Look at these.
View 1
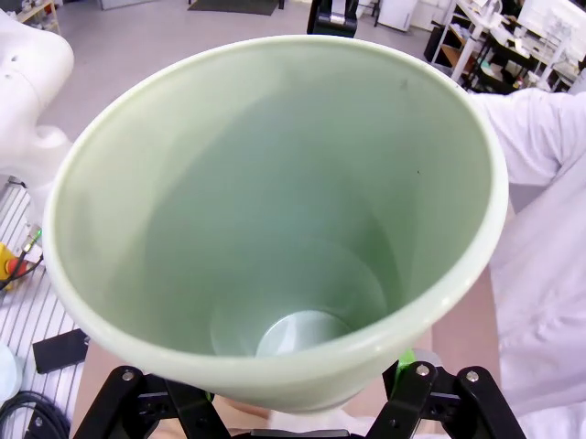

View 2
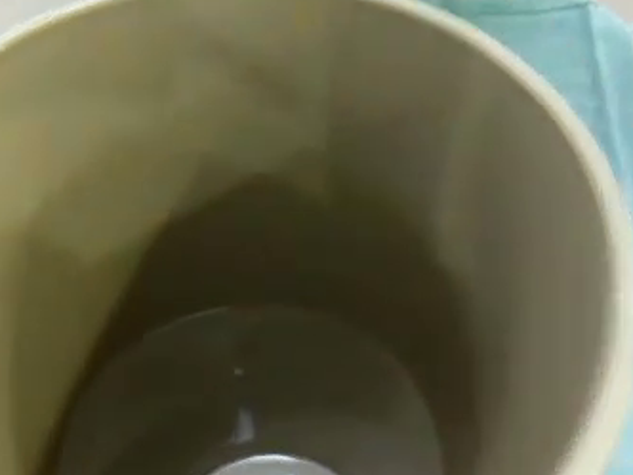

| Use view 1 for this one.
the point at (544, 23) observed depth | 1.59 meters. |
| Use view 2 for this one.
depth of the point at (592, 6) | 0.31 meters. |
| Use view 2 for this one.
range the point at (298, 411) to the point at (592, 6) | 0.26 meters. |
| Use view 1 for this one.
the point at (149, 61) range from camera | 2.20 meters. |
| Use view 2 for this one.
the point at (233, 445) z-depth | 0.15 meters. |
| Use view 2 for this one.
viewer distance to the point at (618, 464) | 0.20 meters. |
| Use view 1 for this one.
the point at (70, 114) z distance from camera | 1.83 meters. |
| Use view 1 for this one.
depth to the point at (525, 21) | 1.66 meters. |
